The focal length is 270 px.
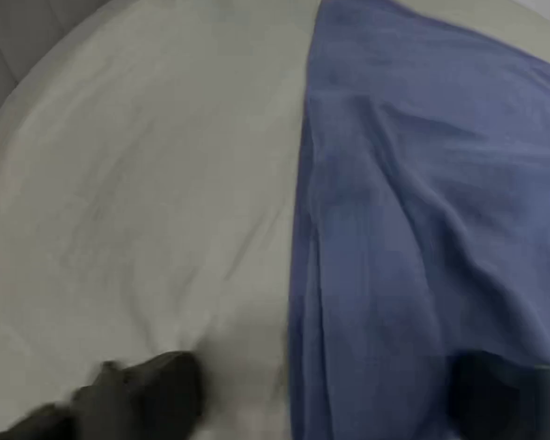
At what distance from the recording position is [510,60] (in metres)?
0.152

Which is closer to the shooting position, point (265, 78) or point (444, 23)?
point (265, 78)

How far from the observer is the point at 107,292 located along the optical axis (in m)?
0.103

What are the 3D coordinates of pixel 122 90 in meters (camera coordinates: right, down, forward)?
(-0.114, -0.093, 0.162)

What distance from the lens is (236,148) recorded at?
121 mm

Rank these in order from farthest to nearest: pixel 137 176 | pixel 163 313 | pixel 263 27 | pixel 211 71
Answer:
pixel 263 27, pixel 211 71, pixel 137 176, pixel 163 313

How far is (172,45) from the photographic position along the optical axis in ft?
0.596

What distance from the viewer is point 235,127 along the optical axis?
12.6 centimetres

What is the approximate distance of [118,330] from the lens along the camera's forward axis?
9.7 cm

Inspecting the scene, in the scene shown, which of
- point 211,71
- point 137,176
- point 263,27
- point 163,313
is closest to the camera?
point 163,313

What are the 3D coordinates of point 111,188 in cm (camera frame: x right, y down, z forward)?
(-8.4, -1.7, 12.2)

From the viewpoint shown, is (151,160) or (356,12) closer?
(151,160)

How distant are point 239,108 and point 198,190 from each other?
0.050m

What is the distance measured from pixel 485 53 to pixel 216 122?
23.5 cm

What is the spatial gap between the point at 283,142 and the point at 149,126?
3.08 inches

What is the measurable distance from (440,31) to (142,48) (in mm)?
264

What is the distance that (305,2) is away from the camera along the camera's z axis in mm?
198

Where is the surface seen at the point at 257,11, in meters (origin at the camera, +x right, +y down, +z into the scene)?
(-0.025, -0.187, 0.195)

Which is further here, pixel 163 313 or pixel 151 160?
pixel 151 160

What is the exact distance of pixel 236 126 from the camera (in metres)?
0.126

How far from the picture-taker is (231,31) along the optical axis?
0.179m

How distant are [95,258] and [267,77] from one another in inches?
5.15

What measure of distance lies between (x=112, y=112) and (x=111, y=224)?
8.9 cm
